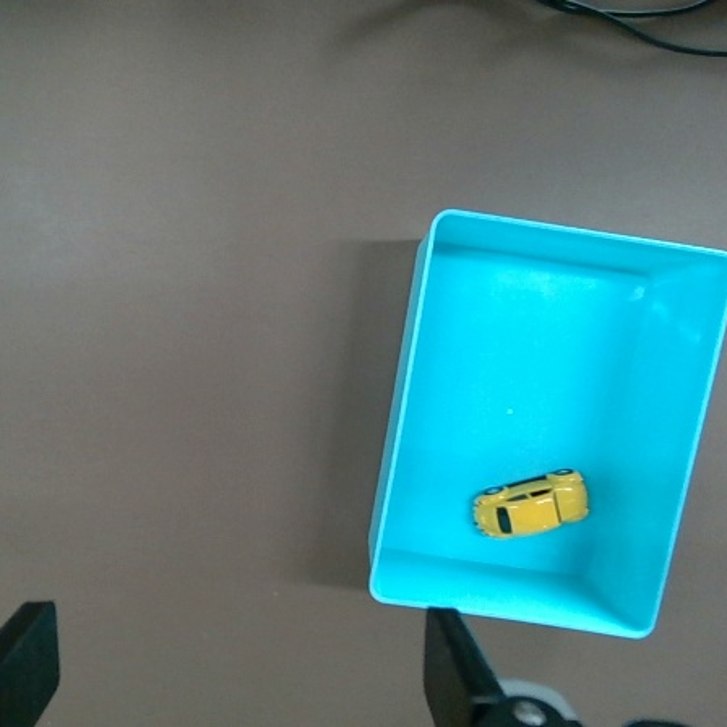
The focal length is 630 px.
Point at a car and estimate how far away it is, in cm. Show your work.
Position in the image: (528, 505)
Edges: (475, 523), (586, 492)
Apparent span = √((586 − 475)² + (523 − 492)²) = 115 px
Real span ≈ 10.4 cm
Depth = focal length × real span / apparent span = 630 × 10.4 / 115 = 57.0 cm
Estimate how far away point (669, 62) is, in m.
0.56
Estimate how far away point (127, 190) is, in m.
0.58
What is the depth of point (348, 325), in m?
0.59
